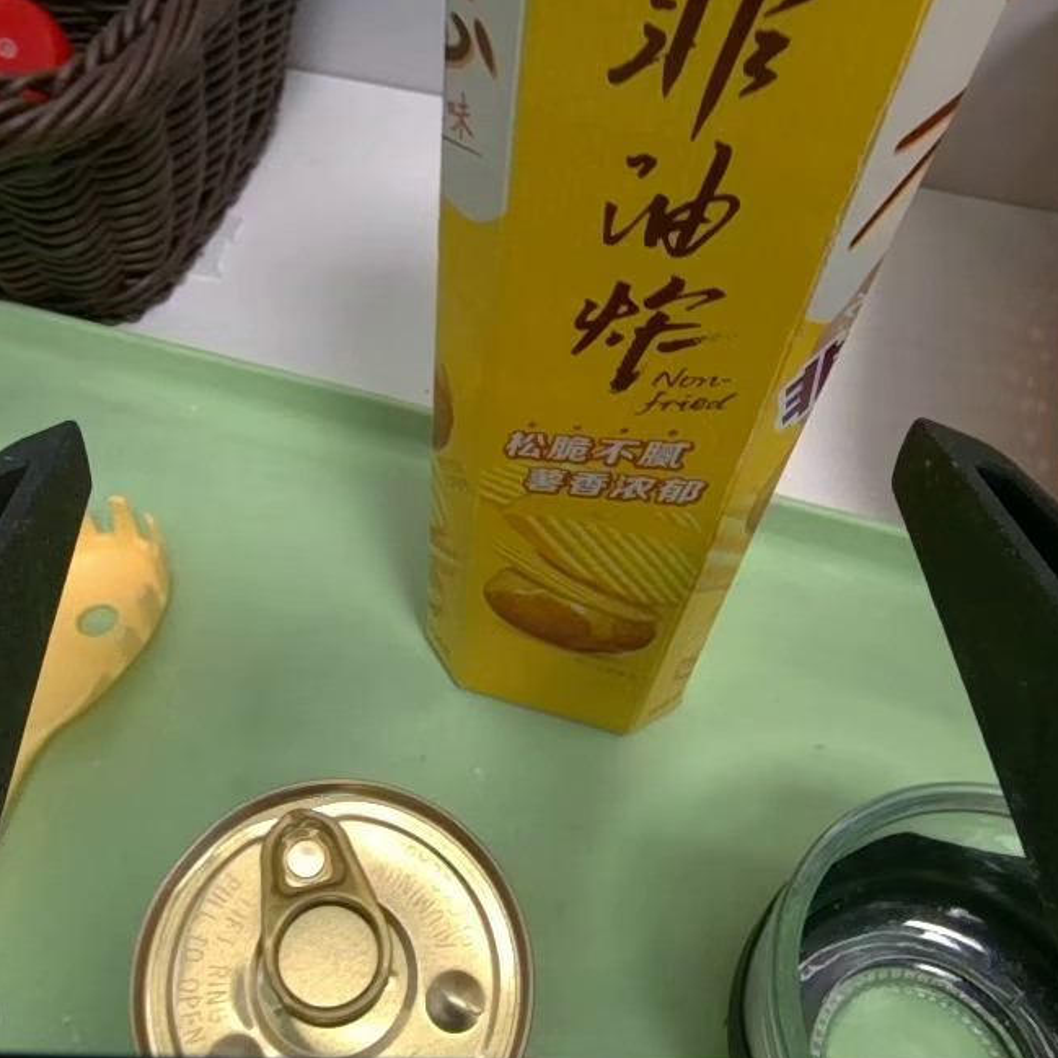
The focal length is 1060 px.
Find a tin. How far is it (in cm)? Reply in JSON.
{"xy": [333, 931], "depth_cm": 18.1}
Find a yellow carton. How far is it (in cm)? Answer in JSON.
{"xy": [709, 56], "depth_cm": 10.9}
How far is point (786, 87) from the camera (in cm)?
10.9
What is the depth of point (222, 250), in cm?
35.1
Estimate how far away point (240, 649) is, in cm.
25.4
